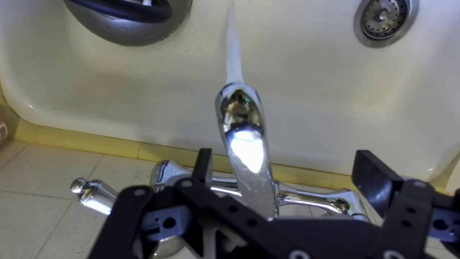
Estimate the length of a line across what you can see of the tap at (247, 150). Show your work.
True size ≈ 2.6 cm
Endpoints: (227, 154), (268, 147)
Size in the image = √((268 - 227)² + (154 - 147)²) = 42 px
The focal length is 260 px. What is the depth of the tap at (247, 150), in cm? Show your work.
Distance = focal length × true size / size in the image = 260 × 2.6 / 42 = 16.1 cm
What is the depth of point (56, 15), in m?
0.42
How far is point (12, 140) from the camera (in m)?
0.39
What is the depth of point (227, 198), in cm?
9.7
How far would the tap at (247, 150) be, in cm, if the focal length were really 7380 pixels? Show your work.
Distance = focal length × true size / size in the image = 7380 × 2.6 / 42 = 456.9 cm
